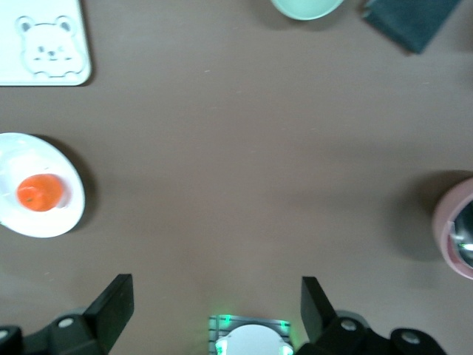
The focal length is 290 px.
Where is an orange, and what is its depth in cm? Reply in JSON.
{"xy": [40, 192], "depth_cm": 53.8}
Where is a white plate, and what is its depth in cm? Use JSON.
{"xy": [26, 155], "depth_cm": 56.7}
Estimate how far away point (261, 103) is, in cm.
51.1
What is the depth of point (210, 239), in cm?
61.5
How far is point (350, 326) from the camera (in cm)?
10.2
